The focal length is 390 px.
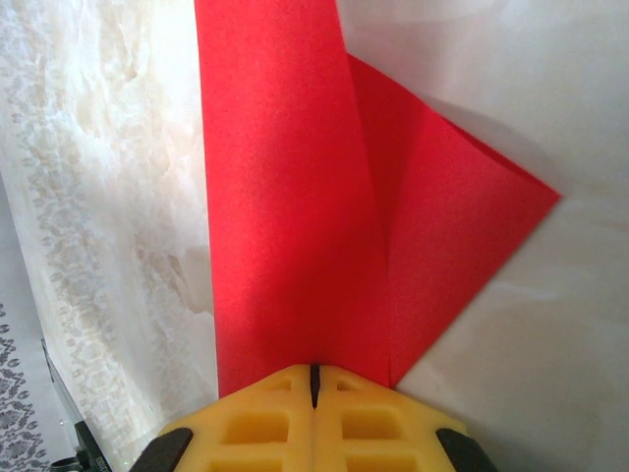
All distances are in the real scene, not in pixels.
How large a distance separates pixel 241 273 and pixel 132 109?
8.6cm

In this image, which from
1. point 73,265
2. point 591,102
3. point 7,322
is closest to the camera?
point 591,102

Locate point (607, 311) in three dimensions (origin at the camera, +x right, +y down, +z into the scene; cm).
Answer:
(3.8, 0.9, 4.9)

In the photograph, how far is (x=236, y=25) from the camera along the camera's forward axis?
0.08 metres

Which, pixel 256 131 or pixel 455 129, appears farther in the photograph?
pixel 256 131

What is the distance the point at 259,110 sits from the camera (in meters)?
0.08

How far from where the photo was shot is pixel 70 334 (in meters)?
0.38

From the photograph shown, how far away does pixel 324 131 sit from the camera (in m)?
0.07

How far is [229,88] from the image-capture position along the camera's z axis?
0.09 metres

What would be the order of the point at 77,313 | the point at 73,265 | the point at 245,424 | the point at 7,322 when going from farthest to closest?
the point at 7,322
the point at 77,313
the point at 73,265
the point at 245,424

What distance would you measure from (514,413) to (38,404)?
776mm

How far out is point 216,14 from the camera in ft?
0.27

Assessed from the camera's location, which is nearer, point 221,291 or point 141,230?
point 221,291

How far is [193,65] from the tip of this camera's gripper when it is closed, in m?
0.09

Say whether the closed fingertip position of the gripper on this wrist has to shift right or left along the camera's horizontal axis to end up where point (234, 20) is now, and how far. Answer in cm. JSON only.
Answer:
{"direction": "left", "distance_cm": 1.7}

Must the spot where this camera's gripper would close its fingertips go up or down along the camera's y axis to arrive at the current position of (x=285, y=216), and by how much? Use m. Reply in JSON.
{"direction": "up", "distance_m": 0.040}

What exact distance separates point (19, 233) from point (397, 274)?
584 millimetres

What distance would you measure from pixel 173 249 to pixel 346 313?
0.09 m

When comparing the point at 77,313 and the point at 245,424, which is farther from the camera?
the point at 77,313

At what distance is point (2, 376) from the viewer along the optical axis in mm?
577

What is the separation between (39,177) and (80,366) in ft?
0.63

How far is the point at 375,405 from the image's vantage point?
0.232 ft

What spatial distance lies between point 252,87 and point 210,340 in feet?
0.30

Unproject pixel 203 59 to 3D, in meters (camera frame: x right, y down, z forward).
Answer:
(-0.026, -0.042, 0.090)

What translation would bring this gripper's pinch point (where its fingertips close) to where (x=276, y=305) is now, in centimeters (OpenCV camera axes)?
(-1.0, -2.0, 0.0)

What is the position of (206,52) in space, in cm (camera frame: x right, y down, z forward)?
(-2.5, -4.3, 8.8)

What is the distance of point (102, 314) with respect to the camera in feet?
0.83
